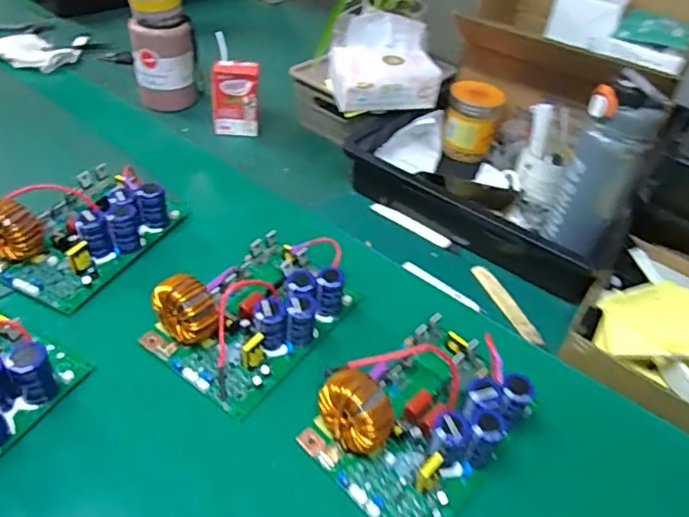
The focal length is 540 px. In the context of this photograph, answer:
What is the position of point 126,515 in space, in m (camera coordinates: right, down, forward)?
(-0.172, 0.202, 0.456)

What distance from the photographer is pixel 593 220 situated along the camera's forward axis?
0.65 metres

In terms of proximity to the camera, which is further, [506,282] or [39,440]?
[506,282]

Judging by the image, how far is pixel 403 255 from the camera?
0.69 metres

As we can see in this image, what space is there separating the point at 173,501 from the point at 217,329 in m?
0.15

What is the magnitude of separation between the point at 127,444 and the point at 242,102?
1.715ft

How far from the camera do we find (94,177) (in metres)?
0.72

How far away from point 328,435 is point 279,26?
3.346ft

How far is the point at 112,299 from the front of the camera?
0.59m

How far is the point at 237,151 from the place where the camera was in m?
0.85

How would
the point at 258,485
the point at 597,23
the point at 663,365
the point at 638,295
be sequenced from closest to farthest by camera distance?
the point at 258,485, the point at 663,365, the point at 638,295, the point at 597,23

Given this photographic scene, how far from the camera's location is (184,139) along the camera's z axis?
85.6cm

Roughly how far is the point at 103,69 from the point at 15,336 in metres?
0.66

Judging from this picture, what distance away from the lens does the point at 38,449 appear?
0.48m

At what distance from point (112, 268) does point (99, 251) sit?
2.3 cm

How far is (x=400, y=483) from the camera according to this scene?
18.32 inches

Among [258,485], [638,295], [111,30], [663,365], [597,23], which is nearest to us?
[258,485]

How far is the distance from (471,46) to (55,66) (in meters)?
0.75

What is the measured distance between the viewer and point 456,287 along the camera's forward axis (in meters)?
0.65

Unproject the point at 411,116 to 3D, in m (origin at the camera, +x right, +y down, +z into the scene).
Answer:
(0.101, -0.213, 0.792)

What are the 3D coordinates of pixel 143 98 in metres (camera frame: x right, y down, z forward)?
(-0.362, -0.291, 0.972)

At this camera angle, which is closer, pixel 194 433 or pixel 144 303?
pixel 194 433

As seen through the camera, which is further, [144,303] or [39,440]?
[144,303]
